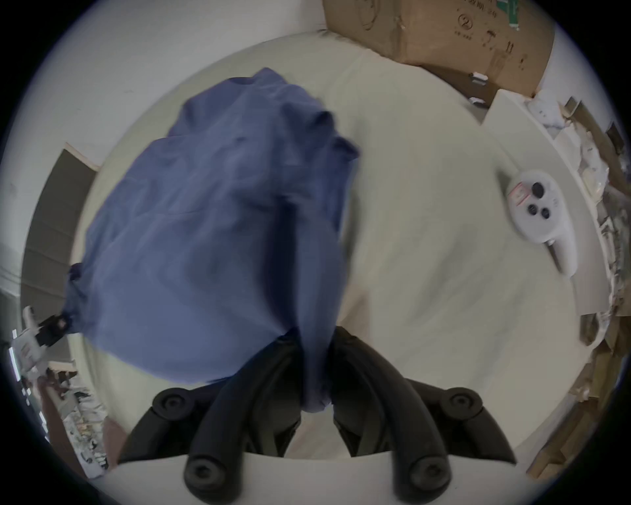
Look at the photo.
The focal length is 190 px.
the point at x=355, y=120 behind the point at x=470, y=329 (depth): 2.3 in
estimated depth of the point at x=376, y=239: 4.6 in
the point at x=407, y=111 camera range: 5.8 in
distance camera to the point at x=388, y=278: 4.3 in
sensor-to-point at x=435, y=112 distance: 5.7 in
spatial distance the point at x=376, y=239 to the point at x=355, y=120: 4.9 in
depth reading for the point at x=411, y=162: 5.1 in
